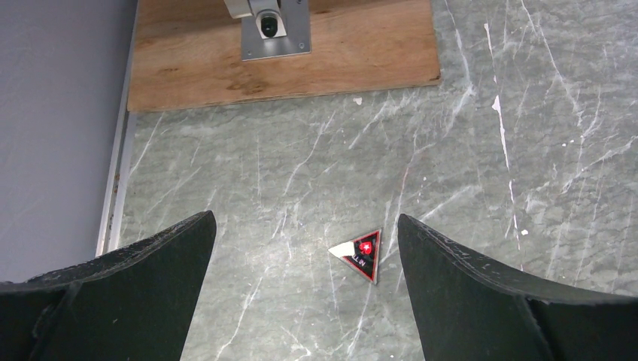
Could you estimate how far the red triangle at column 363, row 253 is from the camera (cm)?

Depth: 38.4 cm.

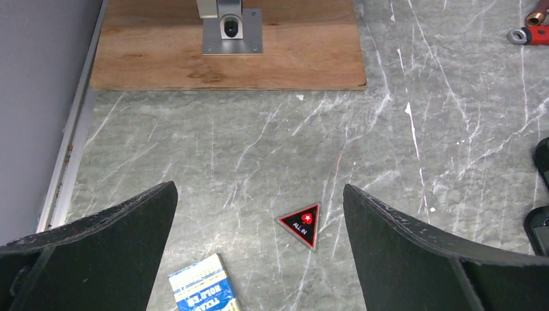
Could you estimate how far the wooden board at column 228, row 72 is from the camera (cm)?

Depth: 47.1 cm.

